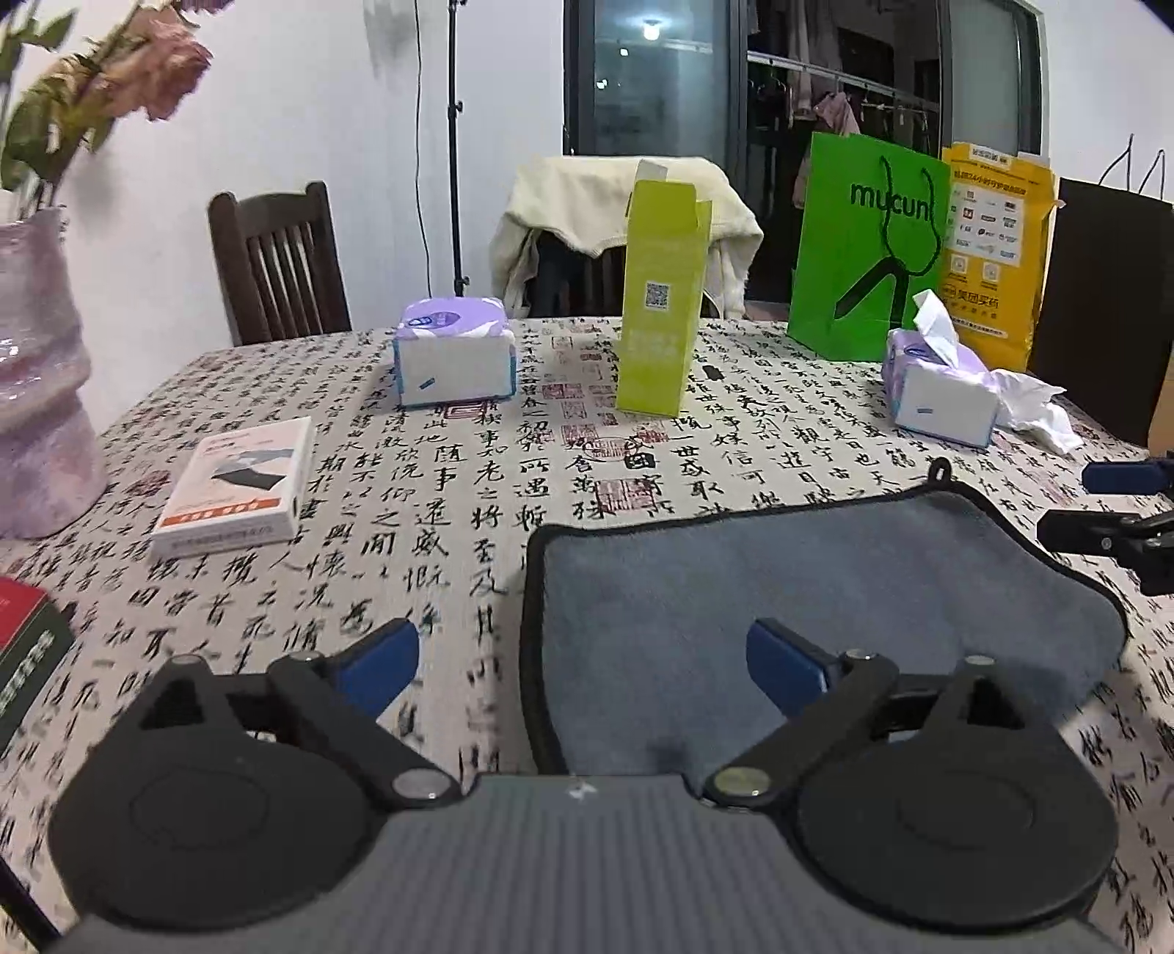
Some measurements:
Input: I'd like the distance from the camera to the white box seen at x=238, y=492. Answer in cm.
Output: 30
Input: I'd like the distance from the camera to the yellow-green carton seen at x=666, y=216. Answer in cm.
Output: 36
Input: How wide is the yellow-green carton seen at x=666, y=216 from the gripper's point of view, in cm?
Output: 6
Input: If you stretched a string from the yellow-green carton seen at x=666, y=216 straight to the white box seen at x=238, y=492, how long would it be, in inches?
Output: 14
